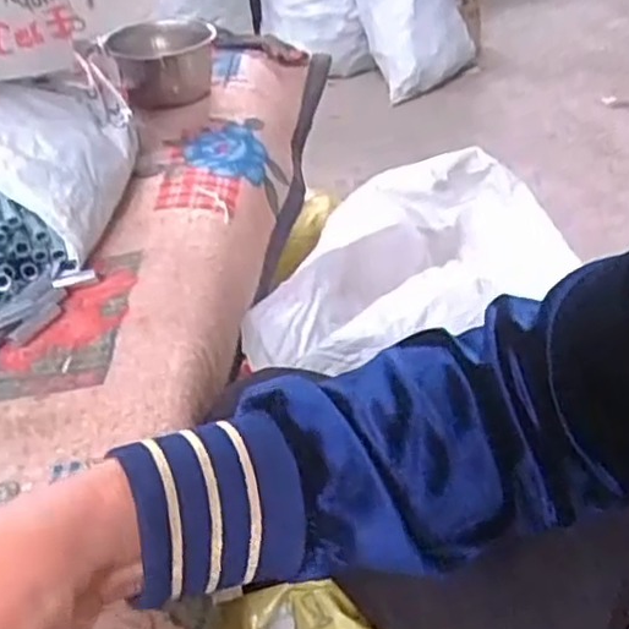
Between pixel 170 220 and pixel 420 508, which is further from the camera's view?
pixel 170 220

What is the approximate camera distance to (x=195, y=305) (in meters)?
0.586

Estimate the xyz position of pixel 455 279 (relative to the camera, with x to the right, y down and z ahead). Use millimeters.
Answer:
(123, -30, 675)

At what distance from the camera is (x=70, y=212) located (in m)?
0.634

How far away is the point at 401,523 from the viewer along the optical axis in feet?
1.062

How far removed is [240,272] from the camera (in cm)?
65.7

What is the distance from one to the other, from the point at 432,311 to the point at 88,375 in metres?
0.283

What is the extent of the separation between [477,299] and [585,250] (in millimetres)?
942

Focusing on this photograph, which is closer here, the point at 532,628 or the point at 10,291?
the point at 532,628

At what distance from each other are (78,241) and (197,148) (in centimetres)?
20.9

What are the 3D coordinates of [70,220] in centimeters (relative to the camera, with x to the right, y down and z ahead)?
(-18.7, -7.1, 63.3)

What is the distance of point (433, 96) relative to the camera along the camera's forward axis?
2.278 meters

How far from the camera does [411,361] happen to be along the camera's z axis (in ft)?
1.148

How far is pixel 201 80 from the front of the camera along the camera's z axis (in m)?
0.906

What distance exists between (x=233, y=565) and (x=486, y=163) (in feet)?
1.977

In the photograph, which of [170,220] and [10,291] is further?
[170,220]

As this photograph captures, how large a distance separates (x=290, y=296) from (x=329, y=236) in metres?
0.071

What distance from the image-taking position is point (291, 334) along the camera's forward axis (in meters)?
0.730

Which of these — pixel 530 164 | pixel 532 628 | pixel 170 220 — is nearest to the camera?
pixel 532 628

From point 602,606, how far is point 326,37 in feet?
7.288

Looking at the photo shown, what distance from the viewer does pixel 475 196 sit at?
84.3cm

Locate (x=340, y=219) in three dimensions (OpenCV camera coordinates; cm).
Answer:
(2.4, -8.2, 69.5)

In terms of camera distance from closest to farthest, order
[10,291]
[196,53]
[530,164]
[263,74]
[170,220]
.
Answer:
[10,291]
[170,220]
[196,53]
[263,74]
[530,164]
